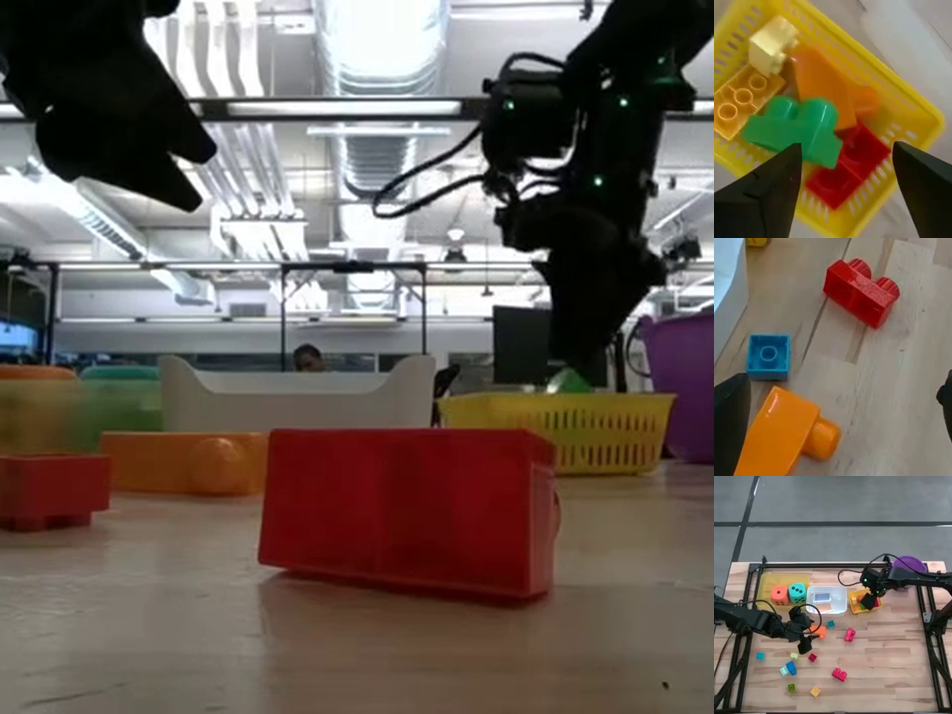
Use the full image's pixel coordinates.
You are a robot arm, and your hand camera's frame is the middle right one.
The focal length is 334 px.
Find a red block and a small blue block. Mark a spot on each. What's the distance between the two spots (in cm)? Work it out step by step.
Red block: pixel (860, 293), depth ≈ 28.4 cm
Small blue block: pixel (767, 356), depth ≈ 26.8 cm
Offset across the image ≈ 9.2 cm
Depth offset = 28.4 − 26.8 = 1.6 cm
Distance = √(offset across the image² + depth offset²) = √(9.2² + 1.6²) = 9.3 cm
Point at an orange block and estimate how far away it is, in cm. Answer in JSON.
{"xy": [783, 440], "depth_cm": 22.1}
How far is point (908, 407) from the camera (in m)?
0.266
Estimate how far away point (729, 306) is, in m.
0.266
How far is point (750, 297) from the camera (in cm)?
31.5
